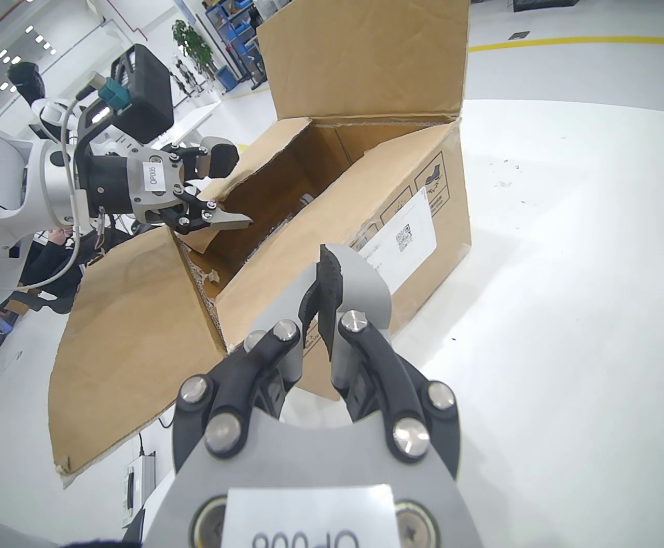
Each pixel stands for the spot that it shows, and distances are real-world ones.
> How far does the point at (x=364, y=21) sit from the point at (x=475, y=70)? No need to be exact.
About 2008mm.
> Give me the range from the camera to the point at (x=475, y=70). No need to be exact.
1541mm or so.
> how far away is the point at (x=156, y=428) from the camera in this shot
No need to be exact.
The depth is 1177mm.
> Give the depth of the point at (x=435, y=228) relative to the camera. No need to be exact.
That's 224mm.
